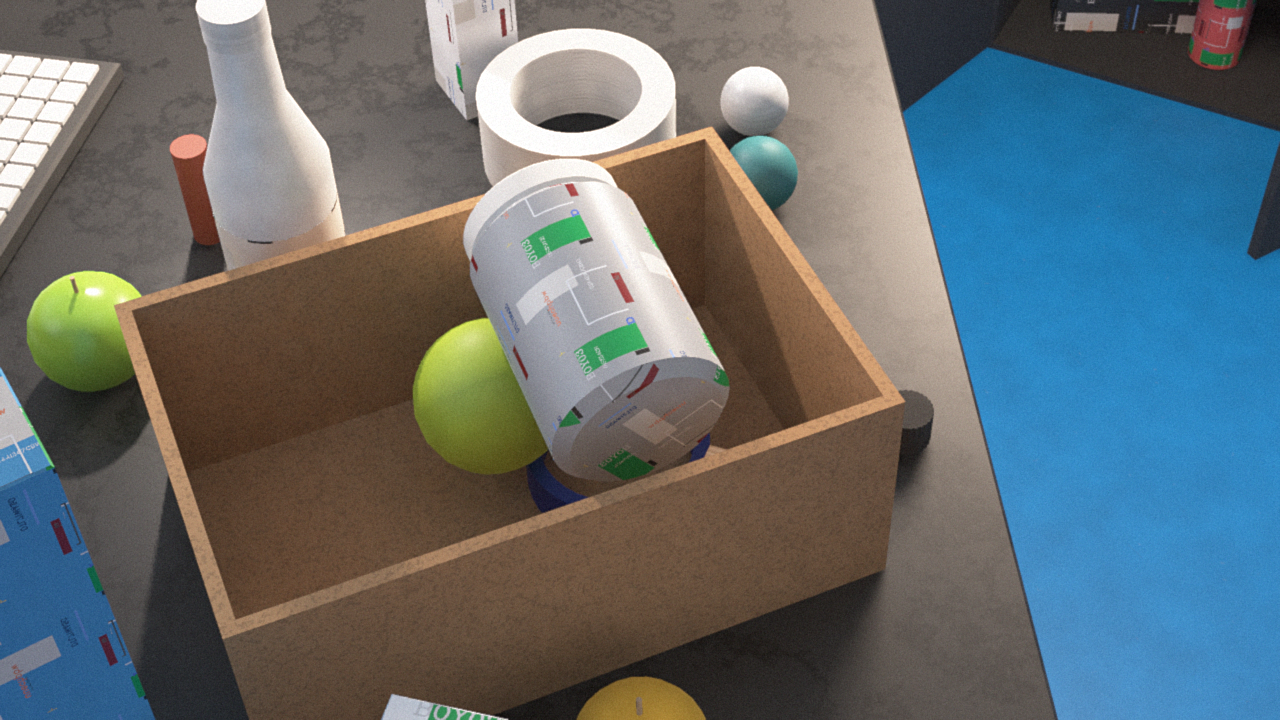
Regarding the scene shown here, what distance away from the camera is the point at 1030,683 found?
847 mm

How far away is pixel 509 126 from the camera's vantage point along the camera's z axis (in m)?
1.046

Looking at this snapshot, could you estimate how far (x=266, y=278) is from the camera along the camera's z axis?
873 millimetres

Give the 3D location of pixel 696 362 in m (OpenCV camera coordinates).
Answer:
(0.024, 0.001, 0.784)

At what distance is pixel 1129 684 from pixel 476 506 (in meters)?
1.030

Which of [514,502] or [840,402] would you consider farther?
[514,502]

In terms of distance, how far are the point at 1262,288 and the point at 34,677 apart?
5.751ft

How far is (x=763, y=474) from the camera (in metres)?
0.799

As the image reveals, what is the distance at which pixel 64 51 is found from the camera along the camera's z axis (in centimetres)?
118.0

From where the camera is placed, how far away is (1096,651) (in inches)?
70.51

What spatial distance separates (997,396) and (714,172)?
114.9cm

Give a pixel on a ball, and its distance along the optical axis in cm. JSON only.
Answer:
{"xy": [768, 168], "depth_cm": 103.2}

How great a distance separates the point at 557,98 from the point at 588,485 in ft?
0.948

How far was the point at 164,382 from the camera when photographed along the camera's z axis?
892 mm

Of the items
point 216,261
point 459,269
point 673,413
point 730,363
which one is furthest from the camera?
point 216,261

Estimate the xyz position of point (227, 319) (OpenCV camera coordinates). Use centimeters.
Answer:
(-19.4, -1.9, 88.0)

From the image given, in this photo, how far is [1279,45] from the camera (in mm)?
2396

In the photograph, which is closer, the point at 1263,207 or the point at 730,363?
the point at 730,363
